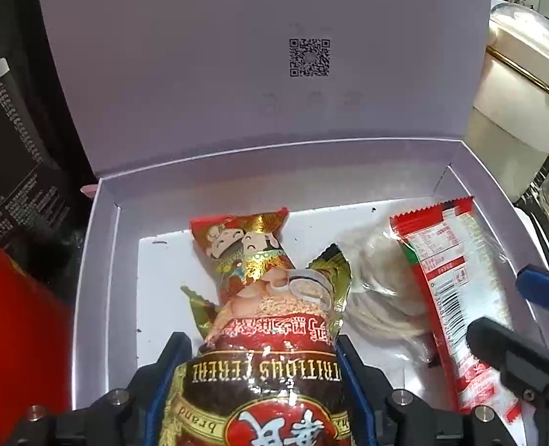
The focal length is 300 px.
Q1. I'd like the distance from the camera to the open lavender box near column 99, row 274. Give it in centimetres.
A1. The open lavender box near column 99, row 274 sits about 11.2cm away.

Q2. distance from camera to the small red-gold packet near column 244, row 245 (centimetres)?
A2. Maybe 13.5cm.

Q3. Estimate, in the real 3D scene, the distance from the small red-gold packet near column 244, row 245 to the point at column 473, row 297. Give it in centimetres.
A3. About 11.7cm, straight-line.

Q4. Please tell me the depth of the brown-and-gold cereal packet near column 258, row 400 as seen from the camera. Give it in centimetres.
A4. I'd estimate 6.3cm.

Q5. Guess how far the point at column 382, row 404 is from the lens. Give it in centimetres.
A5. Looks like 6.6cm.

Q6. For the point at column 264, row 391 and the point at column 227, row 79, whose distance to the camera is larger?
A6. I'd go with the point at column 227, row 79.

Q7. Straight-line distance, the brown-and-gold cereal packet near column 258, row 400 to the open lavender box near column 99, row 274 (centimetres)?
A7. They're about 9.1cm apart.

